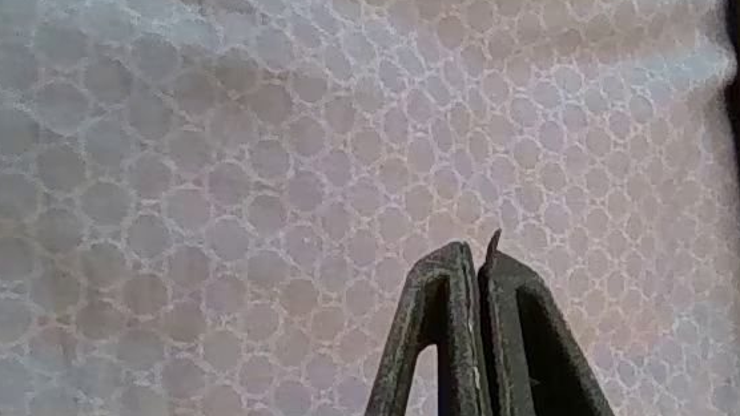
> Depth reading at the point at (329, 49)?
161 mm.
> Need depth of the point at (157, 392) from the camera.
143 mm.
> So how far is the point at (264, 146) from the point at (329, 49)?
22 mm.
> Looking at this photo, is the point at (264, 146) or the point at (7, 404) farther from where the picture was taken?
The point at (264, 146).
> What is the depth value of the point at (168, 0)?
145 mm.
